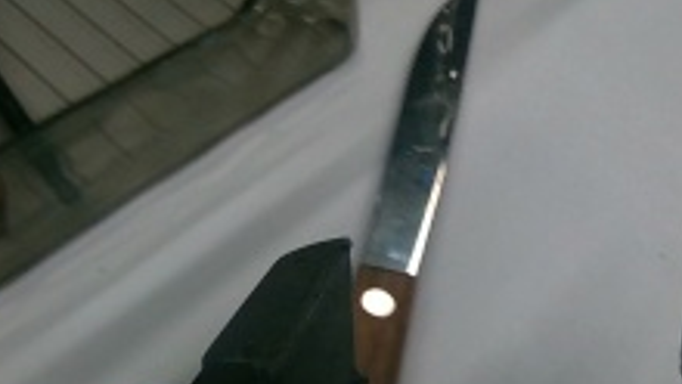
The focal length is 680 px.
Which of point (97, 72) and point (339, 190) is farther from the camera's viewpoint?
point (97, 72)

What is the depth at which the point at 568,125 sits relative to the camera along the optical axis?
177mm

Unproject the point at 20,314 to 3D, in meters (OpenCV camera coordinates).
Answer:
(-0.066, 0.026, 0.152)

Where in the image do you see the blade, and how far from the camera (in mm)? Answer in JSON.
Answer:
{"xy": [426, 153], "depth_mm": 169}

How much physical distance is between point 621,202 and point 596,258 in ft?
0.062

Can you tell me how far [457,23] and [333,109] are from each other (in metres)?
0.048

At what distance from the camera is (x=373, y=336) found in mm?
135

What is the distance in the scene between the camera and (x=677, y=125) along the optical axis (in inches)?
6.94

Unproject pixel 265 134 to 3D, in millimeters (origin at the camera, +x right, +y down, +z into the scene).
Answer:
(-18, -14, 179)

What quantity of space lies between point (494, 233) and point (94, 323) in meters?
0.090

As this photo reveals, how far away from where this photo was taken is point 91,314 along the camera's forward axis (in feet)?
0.497

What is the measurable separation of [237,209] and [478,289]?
0.060 meters

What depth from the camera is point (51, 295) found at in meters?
0.155

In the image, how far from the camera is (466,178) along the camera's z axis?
0.553 ft

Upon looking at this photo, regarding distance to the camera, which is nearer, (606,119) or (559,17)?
(606,119)

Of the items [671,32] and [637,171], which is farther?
[671,32]

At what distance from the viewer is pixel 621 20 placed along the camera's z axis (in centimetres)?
20.2

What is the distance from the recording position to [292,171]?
17.2 centimetres
